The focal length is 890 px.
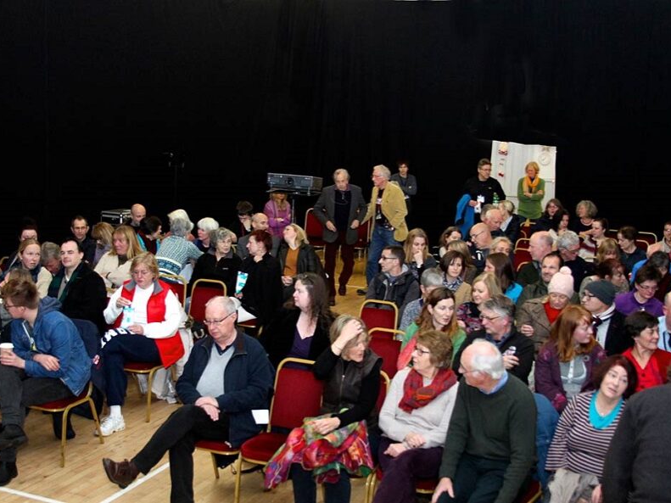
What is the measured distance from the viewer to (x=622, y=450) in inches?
132

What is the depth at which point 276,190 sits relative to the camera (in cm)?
1173

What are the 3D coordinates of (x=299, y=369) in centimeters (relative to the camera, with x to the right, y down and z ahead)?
(-20, 65, 489)

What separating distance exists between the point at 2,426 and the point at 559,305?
3477 mm

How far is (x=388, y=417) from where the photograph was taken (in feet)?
14.7

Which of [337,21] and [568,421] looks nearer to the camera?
[568,421]

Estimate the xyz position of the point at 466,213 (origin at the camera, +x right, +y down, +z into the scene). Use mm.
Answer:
(1537, -449, 10448)

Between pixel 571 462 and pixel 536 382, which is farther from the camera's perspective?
pixel 536 382

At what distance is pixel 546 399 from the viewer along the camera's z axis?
4.42 metres

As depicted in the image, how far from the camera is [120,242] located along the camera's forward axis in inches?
286

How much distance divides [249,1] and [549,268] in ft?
25.2

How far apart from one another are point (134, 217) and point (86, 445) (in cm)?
357

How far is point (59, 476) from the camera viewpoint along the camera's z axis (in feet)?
17.1

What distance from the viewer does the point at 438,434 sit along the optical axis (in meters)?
4.34

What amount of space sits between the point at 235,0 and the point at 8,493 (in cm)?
879

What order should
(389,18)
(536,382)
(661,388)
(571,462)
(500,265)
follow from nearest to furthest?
1. (661,388)
2. (571,462)
3. (536,382)
4. (500,265)
5. (389,18)

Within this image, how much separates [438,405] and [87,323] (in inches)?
94.2

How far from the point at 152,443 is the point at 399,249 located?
2774mm

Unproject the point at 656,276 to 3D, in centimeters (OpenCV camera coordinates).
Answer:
(216, 17, 600)

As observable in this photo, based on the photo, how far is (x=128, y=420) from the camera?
20.3 ft

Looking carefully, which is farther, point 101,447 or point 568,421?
point 101,447

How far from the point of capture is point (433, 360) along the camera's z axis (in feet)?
14.5

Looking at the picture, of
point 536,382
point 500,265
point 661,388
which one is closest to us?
point 661,388
